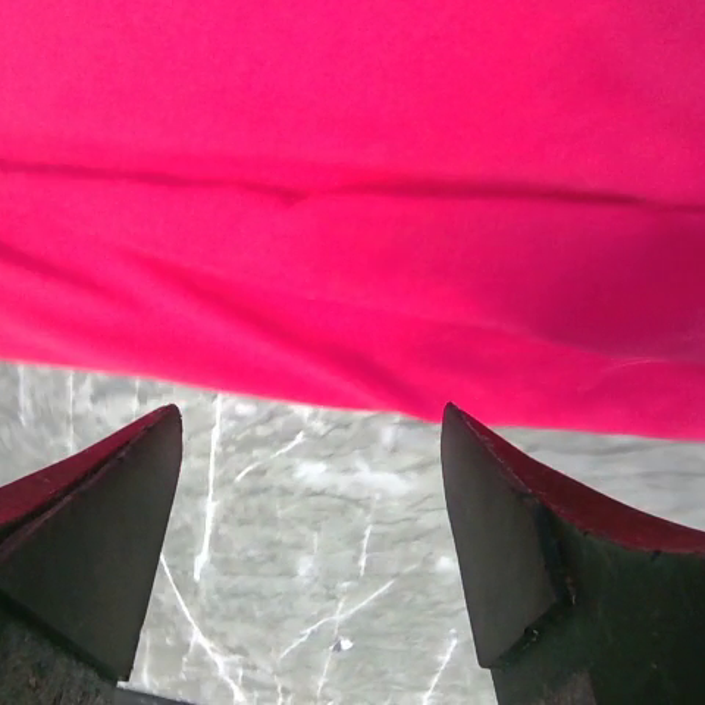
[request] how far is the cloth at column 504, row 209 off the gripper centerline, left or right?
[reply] Looks like 58 mm right.
